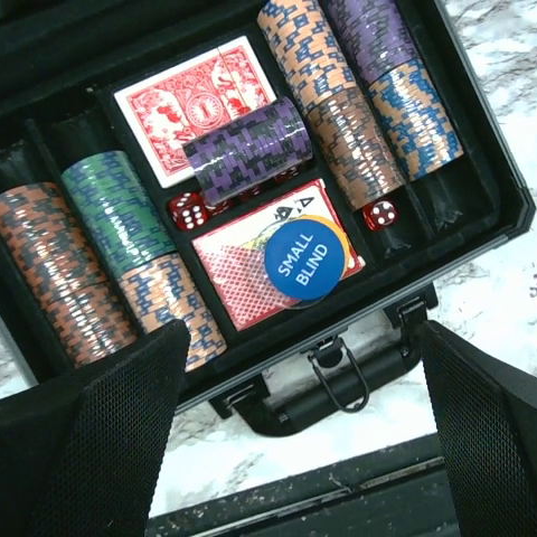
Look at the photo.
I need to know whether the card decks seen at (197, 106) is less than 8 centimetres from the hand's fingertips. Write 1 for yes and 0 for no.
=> 0
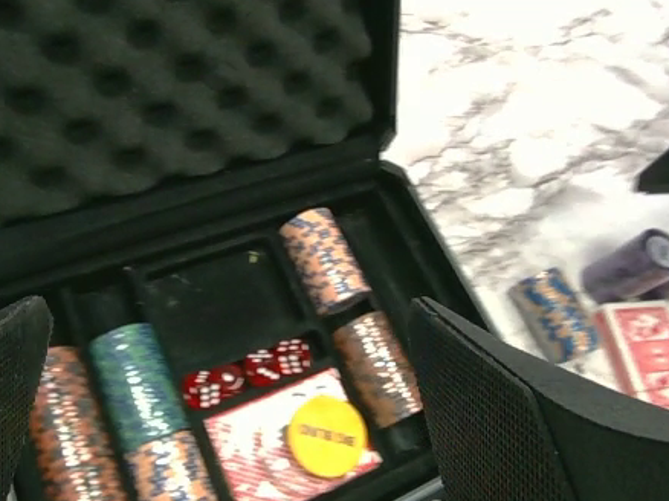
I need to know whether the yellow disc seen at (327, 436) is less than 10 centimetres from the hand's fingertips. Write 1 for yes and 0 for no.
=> 0
